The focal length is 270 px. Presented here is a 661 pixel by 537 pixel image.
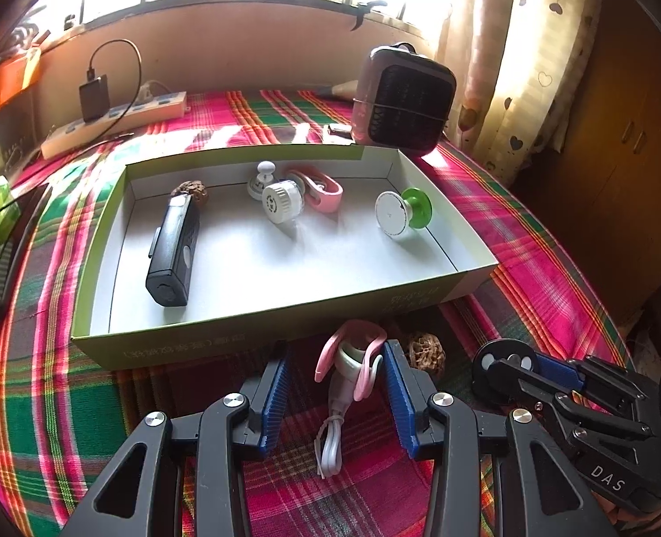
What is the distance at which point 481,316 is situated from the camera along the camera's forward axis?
6.86 inches

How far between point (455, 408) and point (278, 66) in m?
0.604

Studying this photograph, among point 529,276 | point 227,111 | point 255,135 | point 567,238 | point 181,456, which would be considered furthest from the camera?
point 567,238

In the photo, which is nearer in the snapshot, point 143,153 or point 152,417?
point 152,417

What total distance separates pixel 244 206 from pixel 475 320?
188mm

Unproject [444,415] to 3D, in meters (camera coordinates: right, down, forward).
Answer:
(0.034, 0.044, 0.068)

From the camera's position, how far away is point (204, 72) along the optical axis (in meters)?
0.384

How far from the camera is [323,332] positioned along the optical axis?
0.138 metres

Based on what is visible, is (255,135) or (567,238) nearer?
(255,135)

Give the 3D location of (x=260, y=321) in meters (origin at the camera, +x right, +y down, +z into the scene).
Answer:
(-0.029, 0.022, 0.108)

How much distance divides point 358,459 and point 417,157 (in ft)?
1.117

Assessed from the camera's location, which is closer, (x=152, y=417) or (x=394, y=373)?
(x=152, y=417)

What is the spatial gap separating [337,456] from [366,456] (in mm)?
20

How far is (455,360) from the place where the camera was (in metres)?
0.147

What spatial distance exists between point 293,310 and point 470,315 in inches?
5.19

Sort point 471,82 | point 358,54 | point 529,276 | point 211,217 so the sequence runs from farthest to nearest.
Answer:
point 358,54, point 471,82, point 529,276, point 211,217

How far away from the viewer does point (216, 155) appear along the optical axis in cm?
18.4

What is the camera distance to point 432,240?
0.700ft

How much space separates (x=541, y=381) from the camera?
3.97 inches

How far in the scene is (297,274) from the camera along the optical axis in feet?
0.541

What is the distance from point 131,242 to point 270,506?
17.8 centimetres

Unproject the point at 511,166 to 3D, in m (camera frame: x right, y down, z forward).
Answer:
(0.623, -0.363, 0.745)

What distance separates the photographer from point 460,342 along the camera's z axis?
15.7 centimetres
